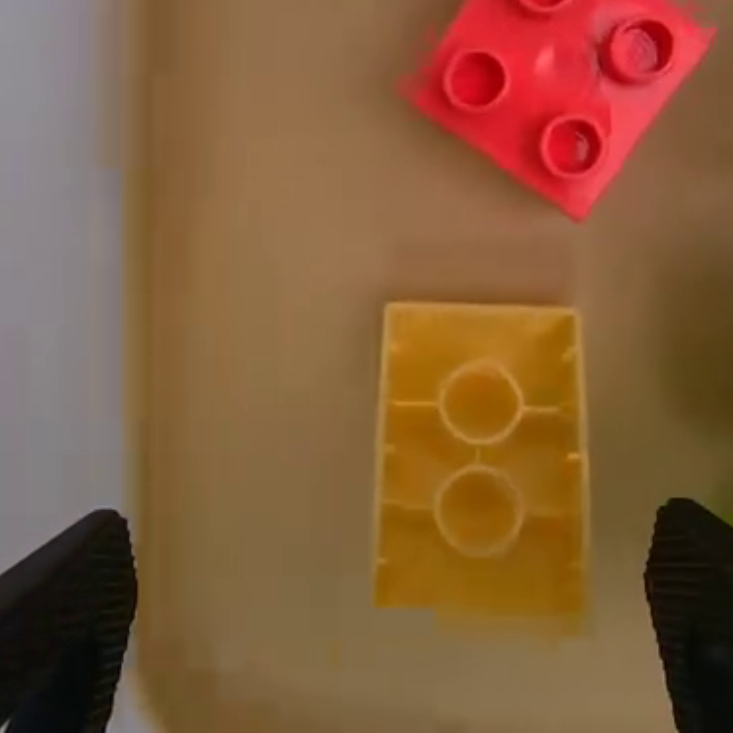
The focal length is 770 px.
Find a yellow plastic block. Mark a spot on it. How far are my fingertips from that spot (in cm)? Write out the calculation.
Where the fingertips would meet: pixel (393, 547), depth ≈ 9.5 cm
Yellow plastic block: pixel (481, 461), depth ≈ 12.3 cm
Ahead = object depth - fingertip depth = 12.3 - 9.5 = 2.8 cm
Right of the fingertips ≈ 1.4 cm
Down from the fingertips ≈ -0.4 cm
Total distance = √(ahead² + right² + down²) = √(2.8² + 1.4² + (-0.4)²) = 3.2 cm
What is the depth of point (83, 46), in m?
0.139
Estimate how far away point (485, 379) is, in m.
0.128
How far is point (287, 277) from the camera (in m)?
0.141
